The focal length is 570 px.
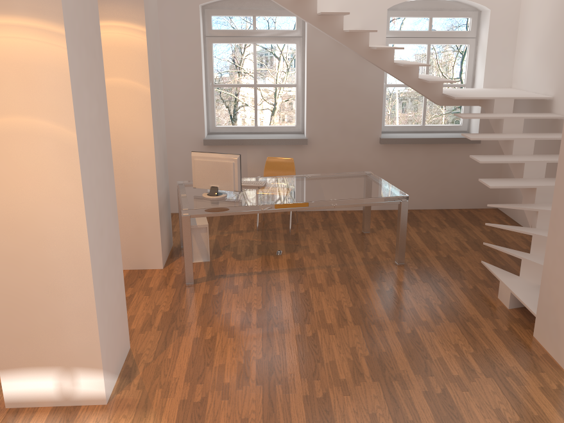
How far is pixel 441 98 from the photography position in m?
6.65

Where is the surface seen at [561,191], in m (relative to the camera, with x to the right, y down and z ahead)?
(2.00, -0.14, 4.00)

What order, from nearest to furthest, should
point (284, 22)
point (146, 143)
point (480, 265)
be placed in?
point (146, 143)
point (480, 265)
point (284, 22)

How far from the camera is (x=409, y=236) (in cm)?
670

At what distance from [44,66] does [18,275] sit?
124cm

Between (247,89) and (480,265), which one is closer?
(480,265)

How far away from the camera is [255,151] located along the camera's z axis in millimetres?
7439

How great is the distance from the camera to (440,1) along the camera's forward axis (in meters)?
7.30

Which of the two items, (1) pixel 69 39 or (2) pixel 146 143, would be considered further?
(2) pixel 146 143

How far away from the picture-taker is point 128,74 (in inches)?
206

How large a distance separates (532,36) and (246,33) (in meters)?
3.50

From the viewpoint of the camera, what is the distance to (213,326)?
4658 millimetres

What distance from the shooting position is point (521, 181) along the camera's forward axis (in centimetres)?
546

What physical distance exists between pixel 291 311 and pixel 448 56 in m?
6.09

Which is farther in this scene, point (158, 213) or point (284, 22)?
point (284, 22)

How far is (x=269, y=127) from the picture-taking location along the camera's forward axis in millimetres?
7686

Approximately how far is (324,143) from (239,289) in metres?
2.82

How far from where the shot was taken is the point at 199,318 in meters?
4.80

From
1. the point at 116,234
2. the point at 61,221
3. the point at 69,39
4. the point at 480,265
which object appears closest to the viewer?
the point at 69,39

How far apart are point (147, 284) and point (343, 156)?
3.26 m

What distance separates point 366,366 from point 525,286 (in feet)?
5.90

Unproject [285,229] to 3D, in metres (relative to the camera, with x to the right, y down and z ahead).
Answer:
(0.04, 0.22, 6.97)

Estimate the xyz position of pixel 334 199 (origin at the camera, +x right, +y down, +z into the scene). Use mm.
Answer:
(512, -115, 5522)
